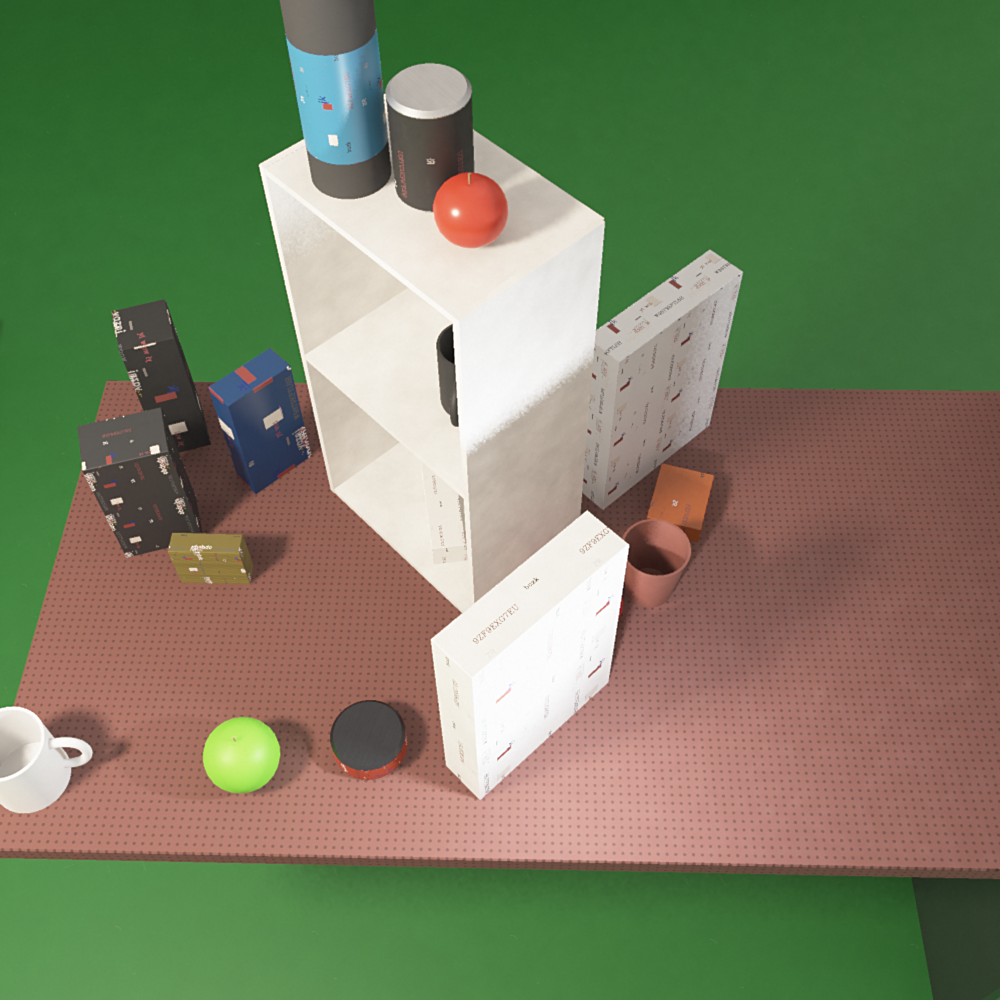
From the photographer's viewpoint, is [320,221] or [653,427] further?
[653,427]

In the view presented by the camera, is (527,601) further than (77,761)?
No

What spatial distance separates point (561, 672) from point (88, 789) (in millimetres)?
551

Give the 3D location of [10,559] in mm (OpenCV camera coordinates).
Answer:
(-1003, 122, 2386)

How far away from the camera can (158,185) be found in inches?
120.02

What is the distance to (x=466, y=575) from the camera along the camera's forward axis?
1452 millimetres

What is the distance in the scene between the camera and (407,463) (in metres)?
1.554

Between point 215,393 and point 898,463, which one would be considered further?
point 898,463

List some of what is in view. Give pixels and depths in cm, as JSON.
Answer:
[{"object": "box", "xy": [681, 499], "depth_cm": 148.8}]

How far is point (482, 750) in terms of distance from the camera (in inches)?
46.97

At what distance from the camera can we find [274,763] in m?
1.274

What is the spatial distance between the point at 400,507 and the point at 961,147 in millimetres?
2301

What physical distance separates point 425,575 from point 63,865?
1030 mm

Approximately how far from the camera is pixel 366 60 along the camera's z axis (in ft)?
3.193

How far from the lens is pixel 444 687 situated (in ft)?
3.715

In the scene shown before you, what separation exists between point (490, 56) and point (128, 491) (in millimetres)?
2388

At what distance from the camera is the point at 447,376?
1.211m

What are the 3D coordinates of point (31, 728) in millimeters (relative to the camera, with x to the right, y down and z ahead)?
(-524, 255, 1301)
